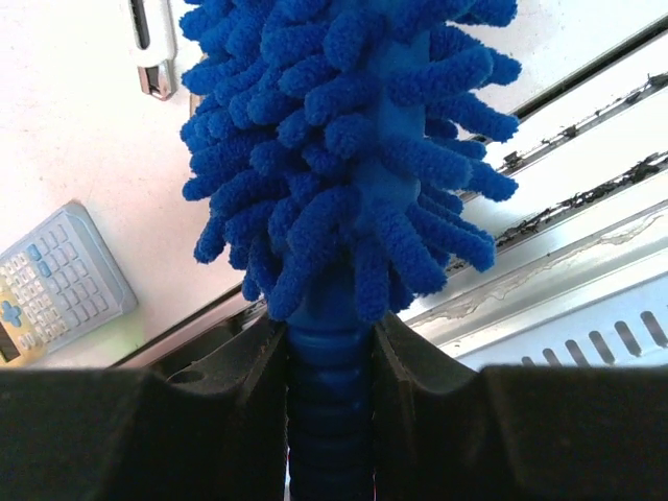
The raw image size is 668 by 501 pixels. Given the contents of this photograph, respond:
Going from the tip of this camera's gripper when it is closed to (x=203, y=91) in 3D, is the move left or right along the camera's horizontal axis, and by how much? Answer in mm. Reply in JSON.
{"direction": "left", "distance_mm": 34}

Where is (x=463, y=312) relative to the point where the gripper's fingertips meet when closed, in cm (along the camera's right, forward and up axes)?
(6.7, 5.8, -1.4)

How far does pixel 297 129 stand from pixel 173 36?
0.175 m

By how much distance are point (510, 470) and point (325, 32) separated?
87 mm

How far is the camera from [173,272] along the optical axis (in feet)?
0.866

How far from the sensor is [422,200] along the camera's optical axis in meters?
0.103

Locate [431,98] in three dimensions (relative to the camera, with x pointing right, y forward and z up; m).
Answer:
(0.021, 0.086, 0.032)

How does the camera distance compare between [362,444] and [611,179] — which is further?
[611,179]

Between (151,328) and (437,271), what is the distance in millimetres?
254

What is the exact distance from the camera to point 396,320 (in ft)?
0.377

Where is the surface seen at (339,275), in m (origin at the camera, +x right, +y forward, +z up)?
(0.001, 0.101, -0.006)

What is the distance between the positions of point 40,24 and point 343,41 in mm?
263

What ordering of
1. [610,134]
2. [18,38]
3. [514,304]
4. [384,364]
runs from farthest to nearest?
[18,38] > [514,304] > [610,134] > [384,364]

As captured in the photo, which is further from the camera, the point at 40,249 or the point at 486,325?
the point at 40,249

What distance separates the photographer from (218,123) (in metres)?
0.101

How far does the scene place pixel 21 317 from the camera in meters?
0.301

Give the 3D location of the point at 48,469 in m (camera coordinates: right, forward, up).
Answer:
(-0.021, 0.029, -0.016)

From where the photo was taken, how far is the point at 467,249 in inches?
3.73

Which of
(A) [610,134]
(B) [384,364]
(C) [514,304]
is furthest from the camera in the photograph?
(C) [514,304]

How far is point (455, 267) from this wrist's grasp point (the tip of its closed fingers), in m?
0.085

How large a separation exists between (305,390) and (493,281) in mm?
127

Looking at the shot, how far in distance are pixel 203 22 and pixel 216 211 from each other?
0.176 ft

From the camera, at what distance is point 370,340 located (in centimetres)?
11.1

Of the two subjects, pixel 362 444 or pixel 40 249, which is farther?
pixel 40 249

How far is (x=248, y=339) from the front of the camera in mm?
99

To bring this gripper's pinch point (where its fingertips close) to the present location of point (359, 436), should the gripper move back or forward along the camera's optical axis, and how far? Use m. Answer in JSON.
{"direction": "back", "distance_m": 0.041}

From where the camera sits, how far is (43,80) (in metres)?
0.258
